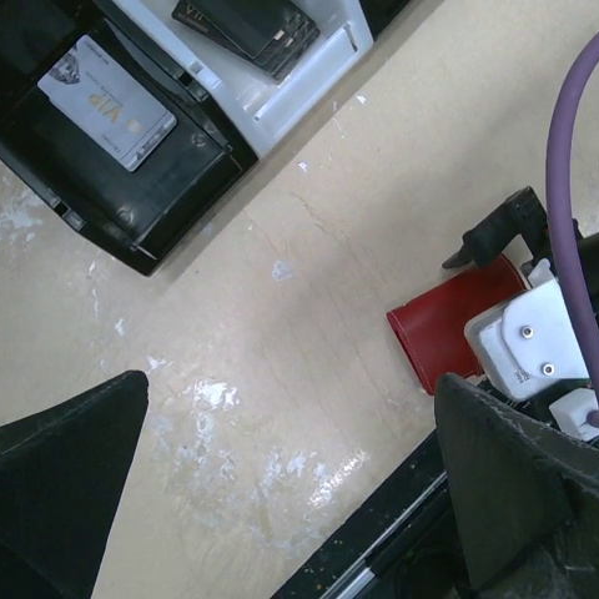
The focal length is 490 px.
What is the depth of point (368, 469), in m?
0.396
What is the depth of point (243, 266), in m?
0.385
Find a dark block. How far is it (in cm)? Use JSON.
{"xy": [247, 25], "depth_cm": 36.5}
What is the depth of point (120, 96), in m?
0.366
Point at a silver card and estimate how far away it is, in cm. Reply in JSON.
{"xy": [106, 85], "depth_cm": 36.5}
